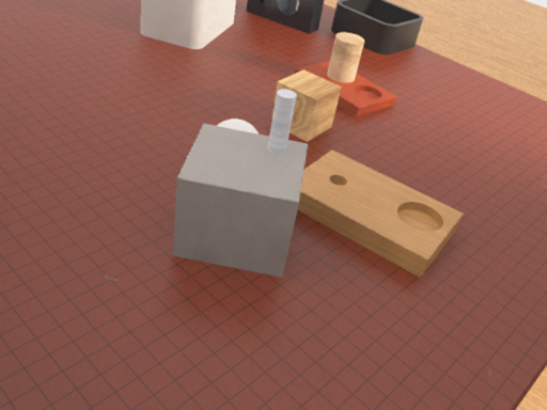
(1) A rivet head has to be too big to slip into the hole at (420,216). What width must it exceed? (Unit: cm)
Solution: 3.2
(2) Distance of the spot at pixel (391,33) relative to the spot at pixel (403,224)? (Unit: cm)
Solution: 34.7
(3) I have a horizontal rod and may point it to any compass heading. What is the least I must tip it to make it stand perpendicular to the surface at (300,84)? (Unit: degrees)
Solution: 89
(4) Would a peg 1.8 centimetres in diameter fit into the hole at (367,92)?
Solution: yes
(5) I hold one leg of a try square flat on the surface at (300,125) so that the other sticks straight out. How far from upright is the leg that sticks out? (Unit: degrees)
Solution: 90
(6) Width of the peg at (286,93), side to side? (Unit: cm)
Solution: 1.1
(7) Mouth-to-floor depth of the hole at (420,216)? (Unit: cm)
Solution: 0.7
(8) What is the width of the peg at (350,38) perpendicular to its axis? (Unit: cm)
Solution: 2.8
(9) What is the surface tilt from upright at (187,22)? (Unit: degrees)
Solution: 0
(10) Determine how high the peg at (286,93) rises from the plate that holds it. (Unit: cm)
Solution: 3.7
